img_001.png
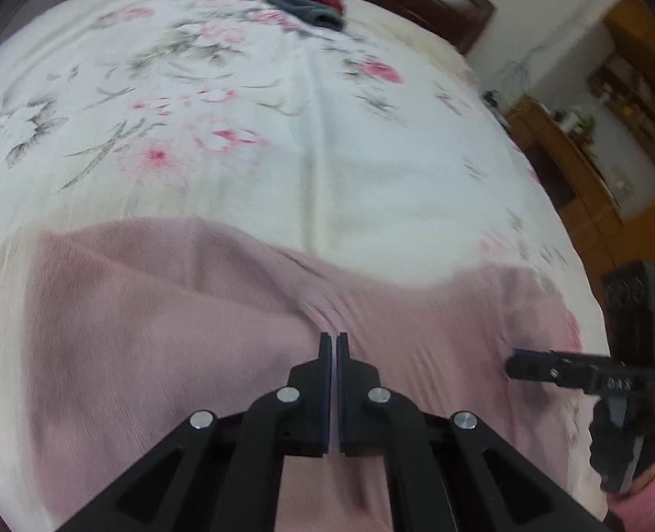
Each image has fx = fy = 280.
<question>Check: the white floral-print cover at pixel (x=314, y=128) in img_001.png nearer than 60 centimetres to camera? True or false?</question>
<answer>True</answer>
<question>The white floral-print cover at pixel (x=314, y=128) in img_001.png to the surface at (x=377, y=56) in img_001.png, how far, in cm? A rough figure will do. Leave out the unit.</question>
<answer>43</answer>
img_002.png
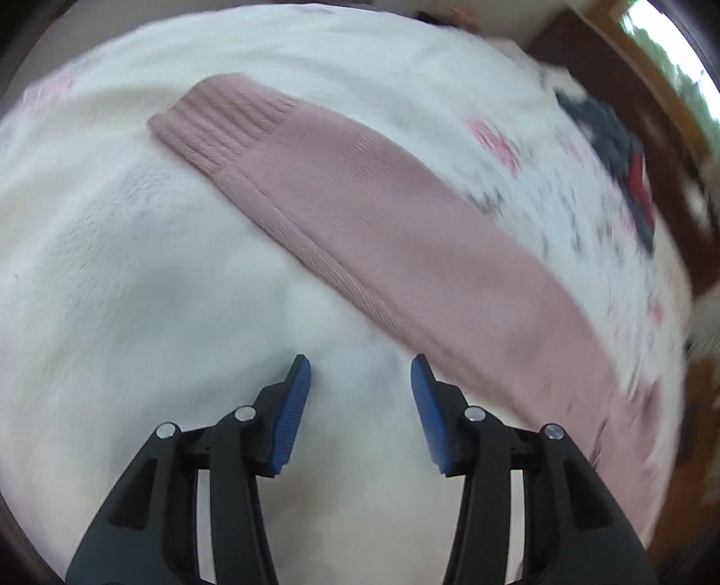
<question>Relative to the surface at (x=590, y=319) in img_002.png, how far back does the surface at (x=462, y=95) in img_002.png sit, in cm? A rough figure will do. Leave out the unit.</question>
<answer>6</answer>
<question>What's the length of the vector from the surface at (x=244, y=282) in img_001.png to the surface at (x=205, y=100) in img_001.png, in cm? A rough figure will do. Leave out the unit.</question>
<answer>19</answer>
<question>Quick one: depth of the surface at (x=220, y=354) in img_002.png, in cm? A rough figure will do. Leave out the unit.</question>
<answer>12</answer>
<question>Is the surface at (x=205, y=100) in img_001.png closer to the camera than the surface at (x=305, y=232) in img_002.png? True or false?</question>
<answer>False</answer>
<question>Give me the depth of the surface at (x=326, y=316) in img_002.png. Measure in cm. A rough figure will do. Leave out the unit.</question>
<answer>14</answer>
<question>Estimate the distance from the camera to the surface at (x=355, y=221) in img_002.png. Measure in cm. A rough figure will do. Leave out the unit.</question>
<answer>16</answer>
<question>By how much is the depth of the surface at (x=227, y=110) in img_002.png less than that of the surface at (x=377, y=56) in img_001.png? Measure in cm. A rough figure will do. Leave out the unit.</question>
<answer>33</answer>
